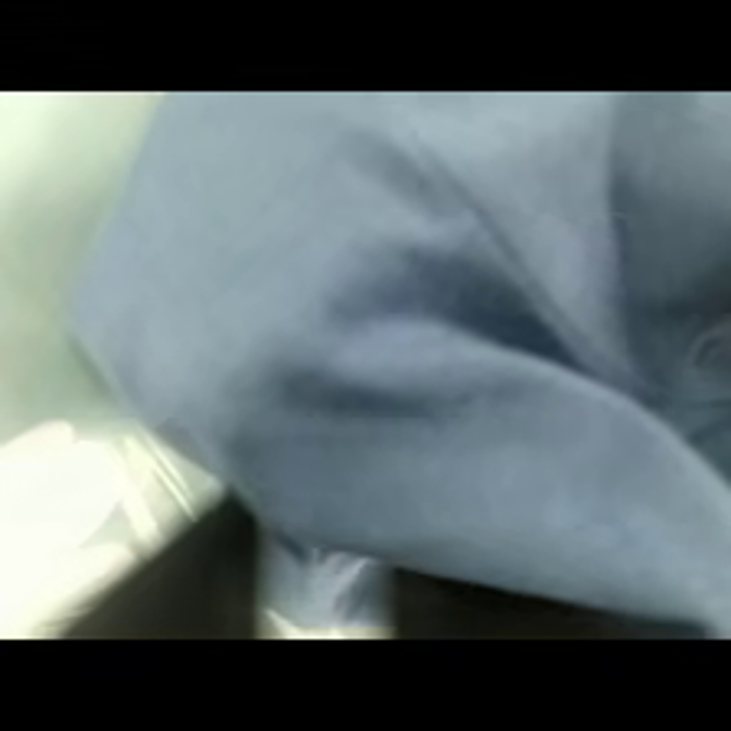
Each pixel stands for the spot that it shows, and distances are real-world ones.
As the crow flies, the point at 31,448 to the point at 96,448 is 13 millimetres.
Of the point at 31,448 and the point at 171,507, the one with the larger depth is the point at 171,507.
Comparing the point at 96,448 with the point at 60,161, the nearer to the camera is the point at 60,161.
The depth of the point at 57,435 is 155 millimetres.
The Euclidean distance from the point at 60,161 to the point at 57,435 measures 54 millimetres.
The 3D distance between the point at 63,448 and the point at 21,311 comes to 32 millimetres.
